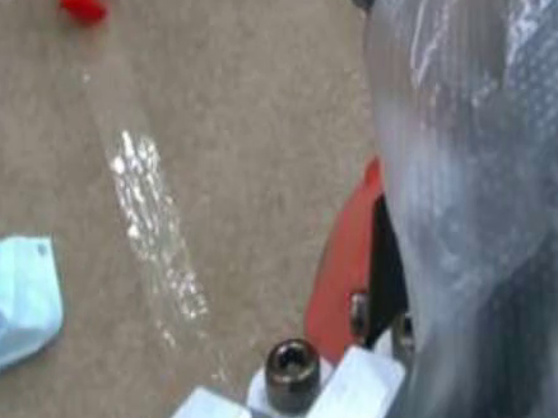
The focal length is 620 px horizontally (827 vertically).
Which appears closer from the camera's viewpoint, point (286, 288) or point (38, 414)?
point (38, 414)

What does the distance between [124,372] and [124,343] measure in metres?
0.018

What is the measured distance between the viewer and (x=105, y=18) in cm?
66.3

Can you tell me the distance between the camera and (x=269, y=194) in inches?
23.89

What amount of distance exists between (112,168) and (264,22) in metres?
0.214

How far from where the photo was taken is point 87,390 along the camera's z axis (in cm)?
50.7

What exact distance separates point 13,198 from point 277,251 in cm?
21.9

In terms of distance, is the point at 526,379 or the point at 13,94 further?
the point at 13,94

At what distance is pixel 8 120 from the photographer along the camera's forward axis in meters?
0.600

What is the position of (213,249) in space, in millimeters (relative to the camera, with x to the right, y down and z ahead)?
(-54, 26, 571)

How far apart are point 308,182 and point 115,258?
182mm

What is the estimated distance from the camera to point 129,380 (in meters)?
0.513

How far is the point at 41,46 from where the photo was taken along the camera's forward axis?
2.100ft

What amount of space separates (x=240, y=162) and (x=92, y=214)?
134mm

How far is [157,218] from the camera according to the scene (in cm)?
57.5

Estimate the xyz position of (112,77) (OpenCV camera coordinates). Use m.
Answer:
(-0.155, -0.096, 0.636)

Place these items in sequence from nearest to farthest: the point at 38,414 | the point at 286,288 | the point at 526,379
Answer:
the point at 526,379, the point at 38,414, the point at 286,288

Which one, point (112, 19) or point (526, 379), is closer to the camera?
point (526, 379)

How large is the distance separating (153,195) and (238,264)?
0.089m

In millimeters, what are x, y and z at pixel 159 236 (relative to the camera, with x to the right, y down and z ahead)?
(-99, 17, 567)

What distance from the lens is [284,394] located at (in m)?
0.096

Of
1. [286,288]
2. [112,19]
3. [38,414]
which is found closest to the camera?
[38,414]

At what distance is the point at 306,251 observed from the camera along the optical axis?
58.0 centimetres
